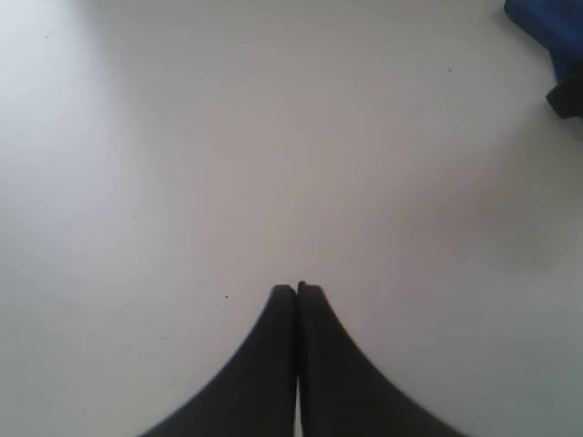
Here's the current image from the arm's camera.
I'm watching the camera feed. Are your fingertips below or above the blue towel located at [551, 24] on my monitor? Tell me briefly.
The fingertips appear below the blue towel located at [551, 24] in the picture.
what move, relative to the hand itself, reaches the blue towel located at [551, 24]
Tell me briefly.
218 millimeters right, 76 millimeters up and 306 millimeters forward from the fingertips.
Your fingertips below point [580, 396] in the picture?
No.
